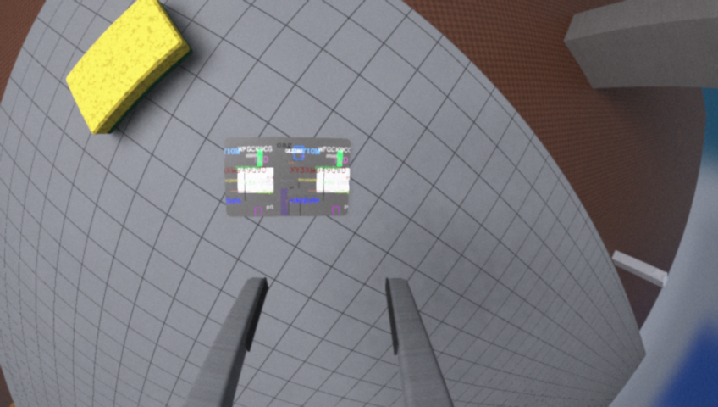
How far does the card @ (286, 176) lie from the point of view of this shot?
[A] 18.5 centimeters [B] 28.4 centimeters [C] 12.1 centimeters [D] 7.9 centimeters
[A]
The point at (414, 181) further away than the sponge @ (126, 64)?
[A] No [B] Yes
[B]
Depth-wise, the point at (109, 91) or the point at (397, 231): which comes first?
[A] the point at (397, 231) [B] the point at (109, 91)
[B]
the depth at the point at (254, 293)?
[A] 20.1 centimeters [B] 13.0 centimeters [C] 8.4 centimeters
[C]
Estimate how far the point at (109, 91) lies from the sponge @ (126, 64) in the physical scene.
2.0 centimeters.
What's the distance between the card @ (286, 176) and the point at (517, 114)?
[A] 11.6 centimeters [B] 20.3 centimeters
[B]
From this vantage point, how far off is the point at (517, 114)?
[A] 5.7 centimeters [B] 13.9 centimeters [C] 8.9 centimeters [D] 21.7 centimeters
[D]
